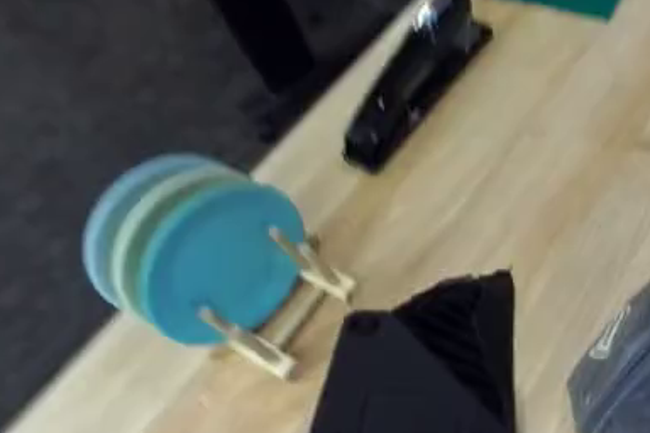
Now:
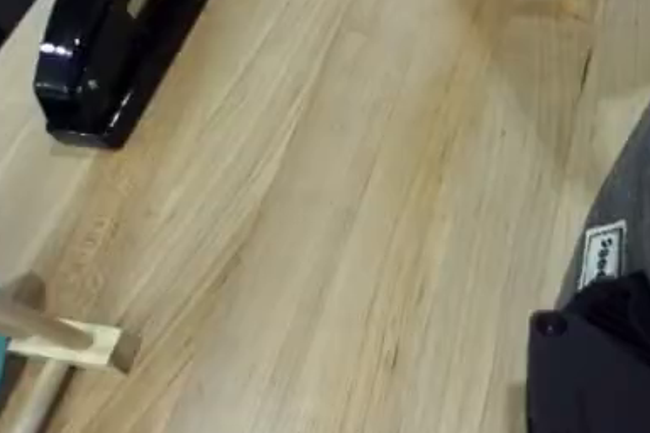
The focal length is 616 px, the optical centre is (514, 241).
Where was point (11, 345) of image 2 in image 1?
[300, 271]
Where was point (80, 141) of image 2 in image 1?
[357, 166]
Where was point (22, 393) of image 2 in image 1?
[300, 299]
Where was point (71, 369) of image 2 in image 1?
[324, 294]
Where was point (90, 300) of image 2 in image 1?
[340, 258]
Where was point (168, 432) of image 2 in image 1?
hidden
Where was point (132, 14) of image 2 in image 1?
[405, 98]
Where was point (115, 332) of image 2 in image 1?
[352, 280]
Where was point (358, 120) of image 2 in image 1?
[514, 194]
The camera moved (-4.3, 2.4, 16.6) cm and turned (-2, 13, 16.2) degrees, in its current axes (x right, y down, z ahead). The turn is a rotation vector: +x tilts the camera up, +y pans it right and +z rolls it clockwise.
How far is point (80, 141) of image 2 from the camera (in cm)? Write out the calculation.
In image 1: (357, 166)
Lens distortion: small
Without the rotation = (357, 166) rotated by (2, -13, -16.2) degrees = (177, 209)
Parallax in x = 177 − 80 = 97 px
Pixels from centre = 177 − 514 = -337 px
Depth = (focal length × move right − pixels from centre × move ahead) / parallax = (616 × (-4.3) − (-337) × 16.6) / 97 = (-2648.8 − (-5594.2)) / 97 = 2945.4 / 97 = 30.4 cm
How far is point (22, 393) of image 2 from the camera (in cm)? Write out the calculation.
In image 1: (300, 299)
Lens distortion: small
Without the rotation = (300, 299) rotated by (2, -13, -16.2) degrees = (156, 367)
Parallax in x = 156 − 22 = 134 px
Pixels from centre = 156 − 514 = -358 px
Depth = (focal length × move right − pixels from centre × move ahead) / parallax = (616 × (-4.3) − (-358) × 16.6) / 134 = (-2648.8 − (-5942.8)) / 134 = 3294 / 134 = 24.6 cm
